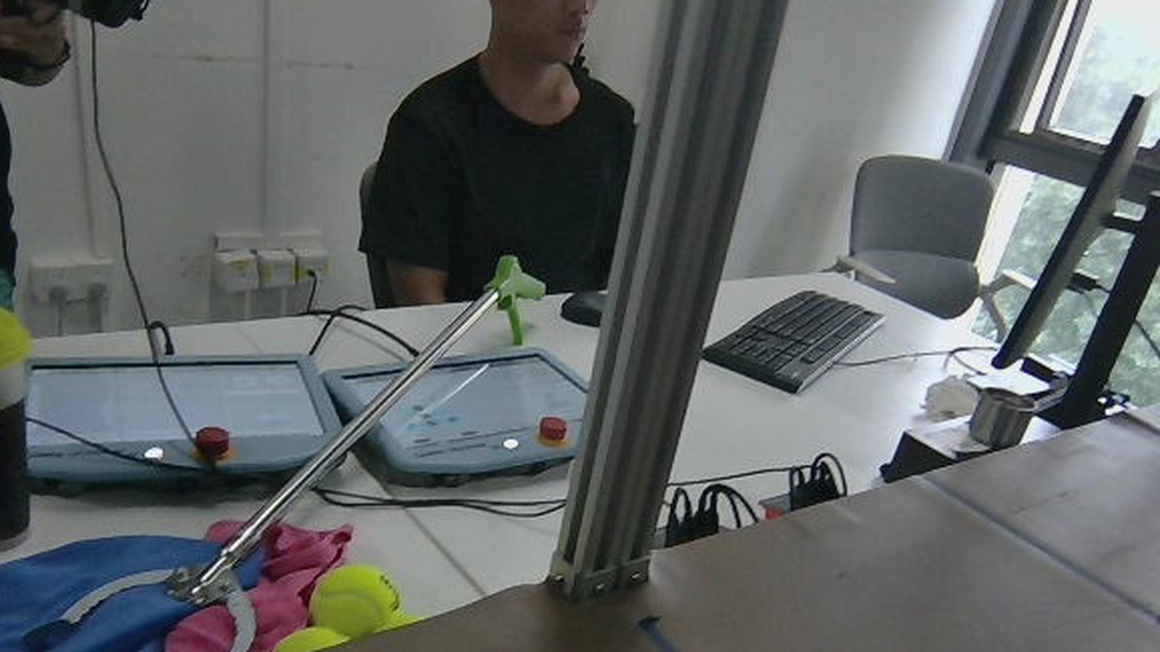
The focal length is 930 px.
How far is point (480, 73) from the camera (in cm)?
142.2
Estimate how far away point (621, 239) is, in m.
0.506
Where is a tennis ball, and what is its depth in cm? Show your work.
Pixel: (354, 598)
Edge pixels: (310, 600), (398, 600)
Size in pixels = 398 − 310 = 88 px
Real size ≈ 6.7 cm
Depth = focal length × real size ÷ size in pixels = 930 × 6.7 ÷ 88 = 70.8 cm
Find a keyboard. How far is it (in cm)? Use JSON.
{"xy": [805, 332], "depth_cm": 151.1}
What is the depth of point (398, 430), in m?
0.977
